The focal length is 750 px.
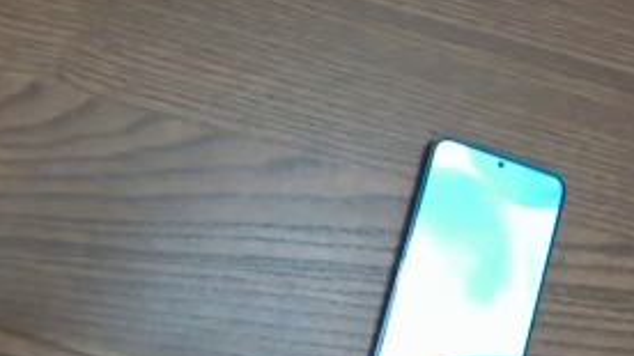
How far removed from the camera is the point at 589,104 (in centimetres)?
43.9

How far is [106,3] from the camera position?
14.96 inches

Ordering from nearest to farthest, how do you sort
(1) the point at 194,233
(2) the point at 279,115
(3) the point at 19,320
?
(3) the point at 19,320, (1) the point at 194,233, (2) the point at 279,115

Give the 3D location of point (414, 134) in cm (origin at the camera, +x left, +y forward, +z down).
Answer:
(-4.9, 40.8, -2.2)

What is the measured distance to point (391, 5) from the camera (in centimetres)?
42.1

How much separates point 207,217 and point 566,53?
0.220 meters

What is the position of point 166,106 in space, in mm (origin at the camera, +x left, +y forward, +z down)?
(77, 376, -36)

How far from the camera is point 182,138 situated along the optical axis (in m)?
0.375

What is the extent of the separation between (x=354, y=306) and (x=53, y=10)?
0.214 meters

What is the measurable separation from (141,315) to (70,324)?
34mm

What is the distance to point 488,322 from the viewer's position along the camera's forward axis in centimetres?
38.7

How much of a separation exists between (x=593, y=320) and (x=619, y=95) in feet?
0.412

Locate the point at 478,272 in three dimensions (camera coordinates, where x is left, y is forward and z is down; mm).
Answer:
(-80, 391, 48)

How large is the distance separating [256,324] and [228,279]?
26mm

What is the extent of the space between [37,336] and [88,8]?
16.8cm

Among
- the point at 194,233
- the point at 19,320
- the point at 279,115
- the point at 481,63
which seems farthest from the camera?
the point at 481,63

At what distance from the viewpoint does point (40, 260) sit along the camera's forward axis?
34.3cm

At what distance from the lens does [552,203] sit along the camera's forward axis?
1.342ft

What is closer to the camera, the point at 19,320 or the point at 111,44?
the point at 19,320

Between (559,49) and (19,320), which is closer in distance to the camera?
(19,320)

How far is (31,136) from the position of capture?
35.5 cm

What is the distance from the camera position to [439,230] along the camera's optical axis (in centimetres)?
39.1
